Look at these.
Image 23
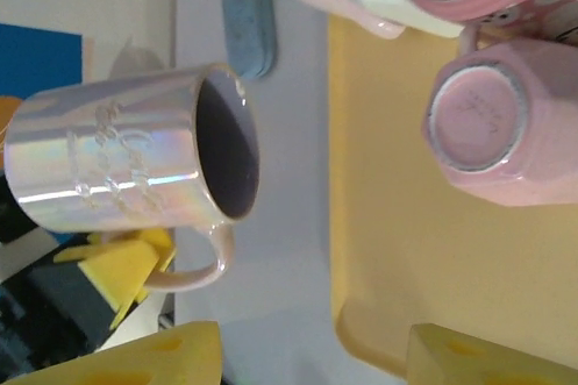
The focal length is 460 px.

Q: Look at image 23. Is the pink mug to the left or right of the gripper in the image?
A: right
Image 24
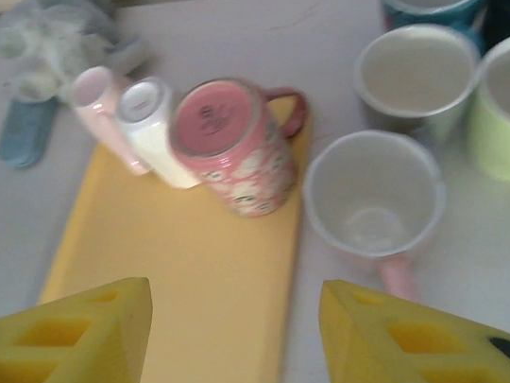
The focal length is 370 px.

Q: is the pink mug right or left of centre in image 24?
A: left
